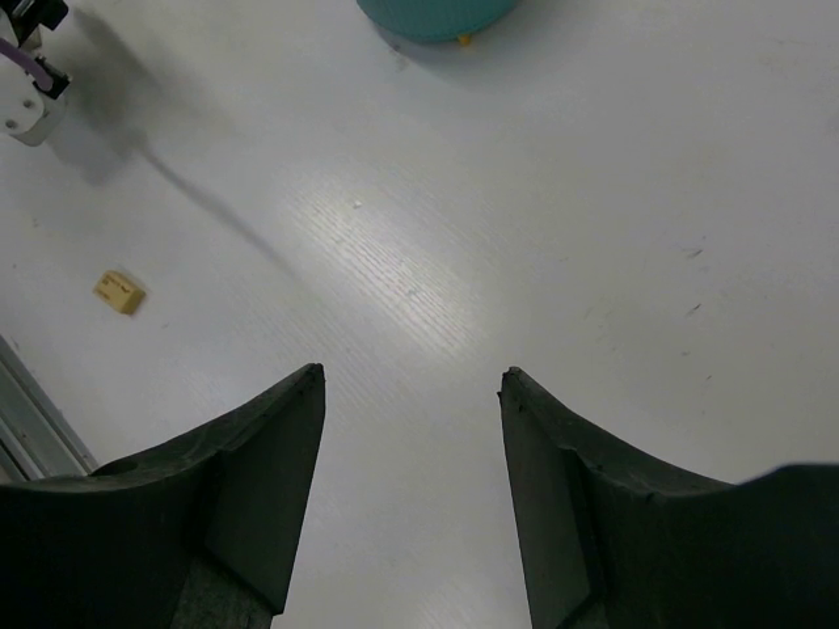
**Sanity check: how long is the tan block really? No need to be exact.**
4 cm

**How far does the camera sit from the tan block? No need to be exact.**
39 cm

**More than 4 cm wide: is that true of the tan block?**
No

